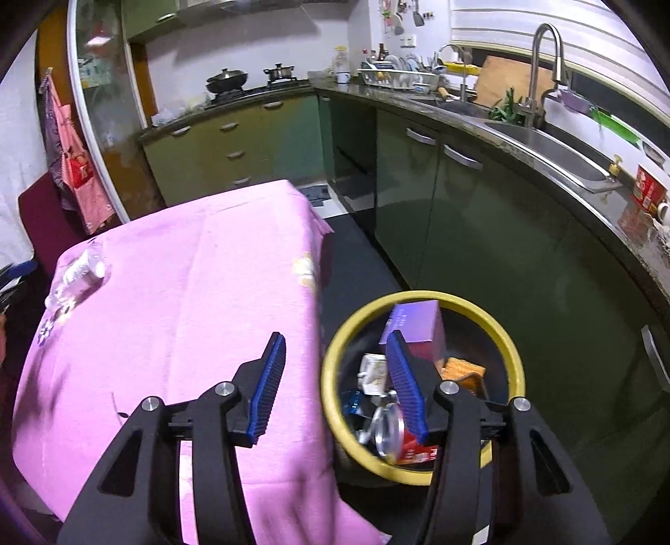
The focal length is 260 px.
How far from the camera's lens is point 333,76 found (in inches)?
67.27

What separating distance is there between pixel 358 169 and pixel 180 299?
116.8 centimetres

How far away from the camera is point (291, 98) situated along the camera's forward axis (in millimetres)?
1410

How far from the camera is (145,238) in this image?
37.1cm

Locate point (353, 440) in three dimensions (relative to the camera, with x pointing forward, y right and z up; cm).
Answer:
(20.9, 2.0, -15.5)

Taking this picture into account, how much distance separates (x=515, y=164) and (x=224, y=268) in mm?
544

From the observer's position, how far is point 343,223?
157.8 centimetres

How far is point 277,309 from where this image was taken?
0.863 ft

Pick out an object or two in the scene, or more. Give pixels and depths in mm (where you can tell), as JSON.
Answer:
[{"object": "sink", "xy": [557, 146]}, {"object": "bottle", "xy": [79, 273]}, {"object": "purple box", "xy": [418, 323], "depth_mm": 262}, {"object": "yellow-rimmed bin", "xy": [508, 348], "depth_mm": 251}, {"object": "red can", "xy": [402, 439], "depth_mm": 184}]

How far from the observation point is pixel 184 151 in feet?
4.631

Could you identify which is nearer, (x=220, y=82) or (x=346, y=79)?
(x=220, y=82)

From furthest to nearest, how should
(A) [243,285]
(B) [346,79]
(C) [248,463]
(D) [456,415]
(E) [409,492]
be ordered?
(B) [346,79] > (E) [409,492] > (A) [243,285] > (C) [248,463] > (D) [456,415]

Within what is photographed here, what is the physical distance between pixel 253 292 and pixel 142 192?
1.655 meters

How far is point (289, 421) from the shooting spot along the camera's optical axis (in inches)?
7.21

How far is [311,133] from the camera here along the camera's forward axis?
162.9 cm

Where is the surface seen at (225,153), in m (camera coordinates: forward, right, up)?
(1.538, -0.738, 0.860)

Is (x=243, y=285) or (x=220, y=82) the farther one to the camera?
(x=220, y=82)

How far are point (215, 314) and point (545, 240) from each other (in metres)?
0.561
